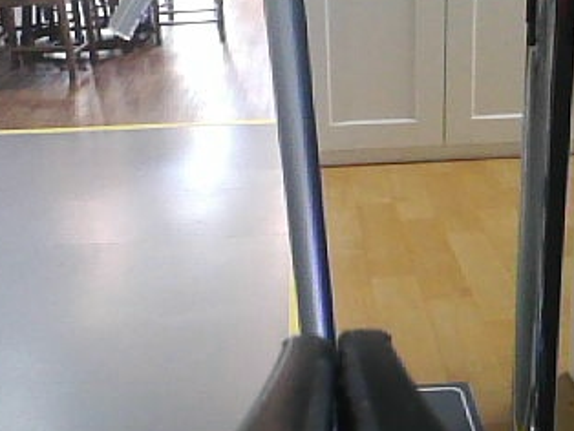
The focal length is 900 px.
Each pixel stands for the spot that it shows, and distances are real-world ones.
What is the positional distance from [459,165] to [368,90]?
0.35m

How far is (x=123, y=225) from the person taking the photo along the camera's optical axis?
8.601 feet

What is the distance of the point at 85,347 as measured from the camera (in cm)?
201.8

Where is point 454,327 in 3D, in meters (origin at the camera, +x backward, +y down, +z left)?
(-1.814, 0.228, -0.338)

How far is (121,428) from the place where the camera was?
1767 millimetres

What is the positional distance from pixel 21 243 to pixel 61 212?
0.25 metres

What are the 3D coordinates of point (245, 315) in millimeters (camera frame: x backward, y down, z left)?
(-2142, 236, 98)

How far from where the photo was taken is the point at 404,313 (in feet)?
6.19

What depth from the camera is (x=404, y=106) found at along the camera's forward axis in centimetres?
253.0

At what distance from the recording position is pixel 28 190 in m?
2.96

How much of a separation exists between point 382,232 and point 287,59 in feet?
5.66

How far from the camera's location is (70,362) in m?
1.98

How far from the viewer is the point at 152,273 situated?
2.31 m

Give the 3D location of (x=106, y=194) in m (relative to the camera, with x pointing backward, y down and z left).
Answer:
(-2.892, -0.068, 0.576)

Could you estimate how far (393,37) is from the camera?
2469 mm

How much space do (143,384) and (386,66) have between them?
1.13 m

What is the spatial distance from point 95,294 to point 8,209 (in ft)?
2.48
